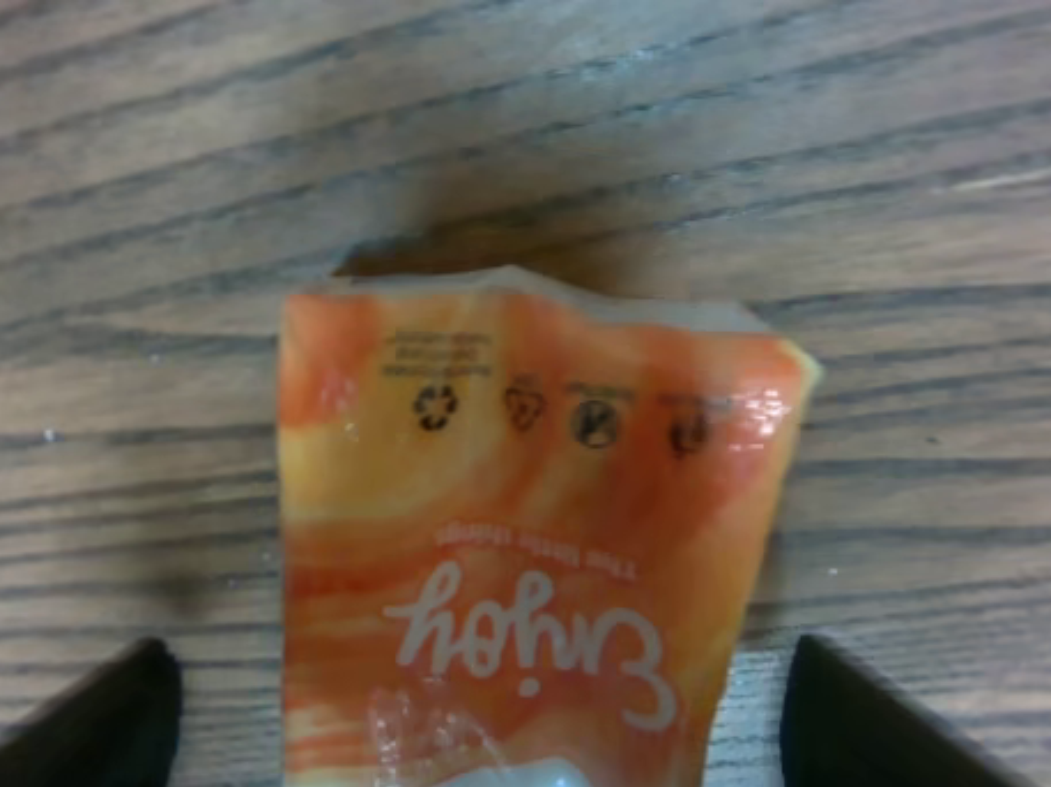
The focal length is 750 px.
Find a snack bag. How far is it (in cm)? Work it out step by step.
Position in the image: (539, 429)
Opposite edges: (286, 548), (762, 548)
Apparent size = 762 - 286 = 476 px
Actual size ≈ 4.7 cm
Depth = focal length * actual size / apparent size = 750 * 4.7 / 476 = 7.4 cm
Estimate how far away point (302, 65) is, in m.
0.087
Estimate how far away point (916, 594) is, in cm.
10.1
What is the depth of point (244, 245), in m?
0.093
